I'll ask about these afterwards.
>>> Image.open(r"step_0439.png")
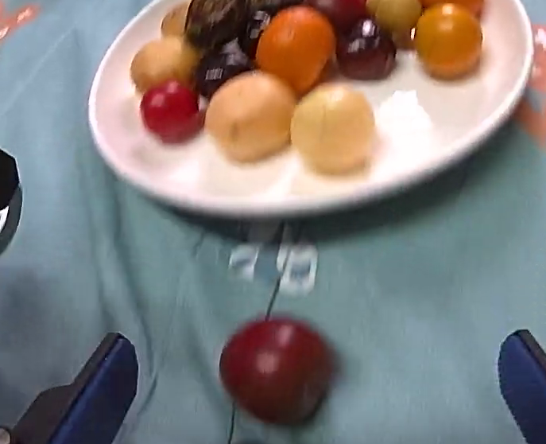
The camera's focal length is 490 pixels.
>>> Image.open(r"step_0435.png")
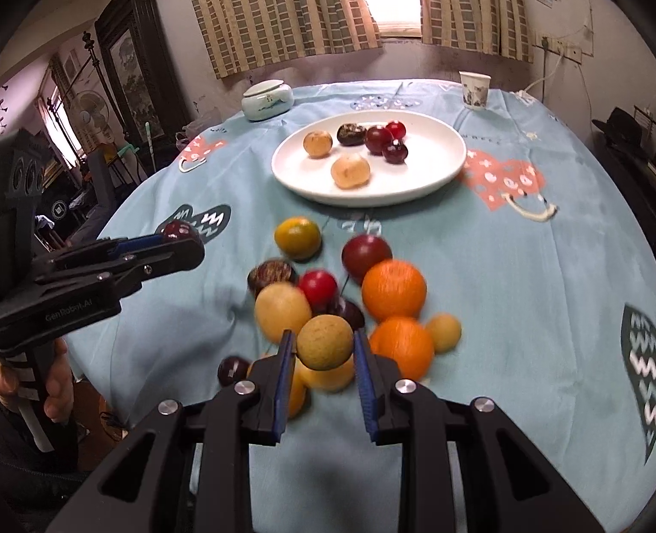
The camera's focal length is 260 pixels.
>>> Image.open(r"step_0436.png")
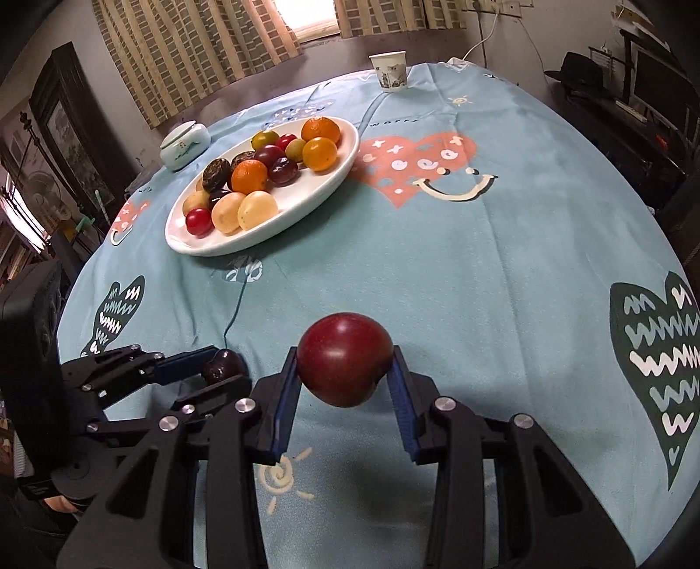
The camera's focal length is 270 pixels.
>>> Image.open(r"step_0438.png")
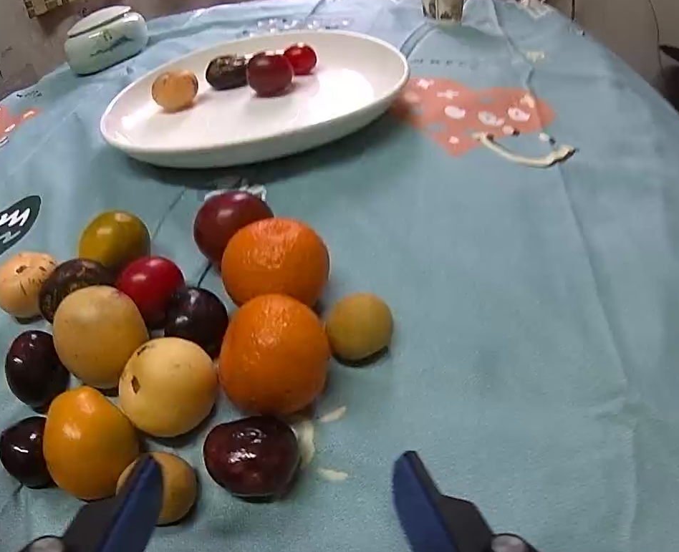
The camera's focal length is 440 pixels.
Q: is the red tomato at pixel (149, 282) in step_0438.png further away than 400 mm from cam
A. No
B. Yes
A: A.
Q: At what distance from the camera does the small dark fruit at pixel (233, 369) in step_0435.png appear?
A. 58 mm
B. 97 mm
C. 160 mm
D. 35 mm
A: C.
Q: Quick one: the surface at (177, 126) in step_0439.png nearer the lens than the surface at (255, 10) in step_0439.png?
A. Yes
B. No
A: A.
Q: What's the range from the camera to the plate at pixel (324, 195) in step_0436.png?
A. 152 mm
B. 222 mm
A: B.
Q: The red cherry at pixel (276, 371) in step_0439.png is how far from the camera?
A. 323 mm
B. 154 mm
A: B.
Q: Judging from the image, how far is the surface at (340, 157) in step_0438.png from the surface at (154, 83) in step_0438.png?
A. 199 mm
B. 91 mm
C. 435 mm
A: A.
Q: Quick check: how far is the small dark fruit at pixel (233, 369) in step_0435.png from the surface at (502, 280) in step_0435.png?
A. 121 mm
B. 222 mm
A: B.
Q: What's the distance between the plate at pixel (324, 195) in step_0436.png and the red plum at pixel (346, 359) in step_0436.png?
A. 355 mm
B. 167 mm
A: B.
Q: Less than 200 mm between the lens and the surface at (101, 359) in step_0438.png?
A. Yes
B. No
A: A.
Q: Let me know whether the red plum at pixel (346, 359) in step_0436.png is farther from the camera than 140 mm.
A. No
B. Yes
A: A.
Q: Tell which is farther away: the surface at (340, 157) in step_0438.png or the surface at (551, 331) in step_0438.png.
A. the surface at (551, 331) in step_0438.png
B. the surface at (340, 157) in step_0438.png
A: B.
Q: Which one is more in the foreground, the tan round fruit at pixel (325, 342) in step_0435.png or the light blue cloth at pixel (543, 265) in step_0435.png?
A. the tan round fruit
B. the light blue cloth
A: A.
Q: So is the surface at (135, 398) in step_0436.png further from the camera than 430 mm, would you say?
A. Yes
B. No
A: B.
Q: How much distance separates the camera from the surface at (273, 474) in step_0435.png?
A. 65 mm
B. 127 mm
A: B.
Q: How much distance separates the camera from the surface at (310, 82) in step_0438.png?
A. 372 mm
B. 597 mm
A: A.
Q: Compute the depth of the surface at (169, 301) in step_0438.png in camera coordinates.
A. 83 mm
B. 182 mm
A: B.
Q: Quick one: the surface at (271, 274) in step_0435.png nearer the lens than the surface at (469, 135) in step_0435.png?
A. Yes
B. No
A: A.
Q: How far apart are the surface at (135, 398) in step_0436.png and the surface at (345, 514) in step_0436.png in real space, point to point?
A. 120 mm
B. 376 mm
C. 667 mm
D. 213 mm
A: D.
